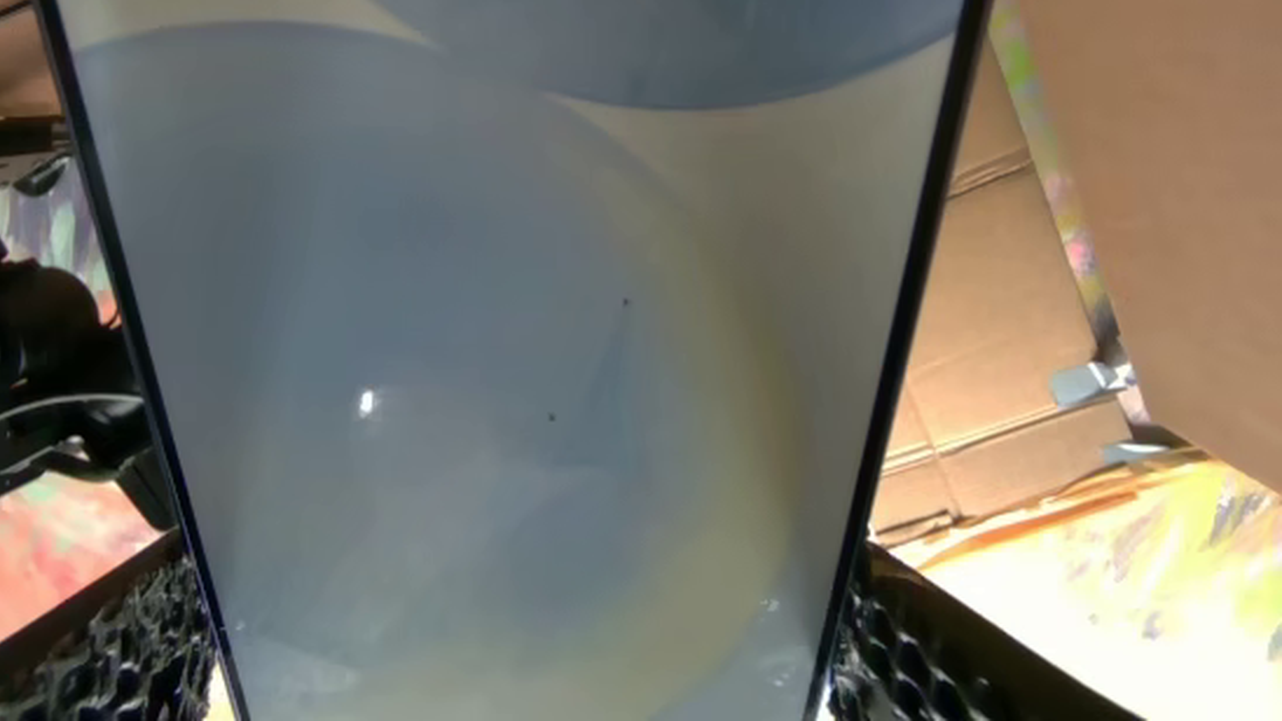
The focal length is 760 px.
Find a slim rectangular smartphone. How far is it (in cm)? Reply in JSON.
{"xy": [513, 347], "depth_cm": 7.1}
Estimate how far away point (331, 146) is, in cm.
6.5
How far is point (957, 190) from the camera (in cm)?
86.0
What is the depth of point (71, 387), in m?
0.439
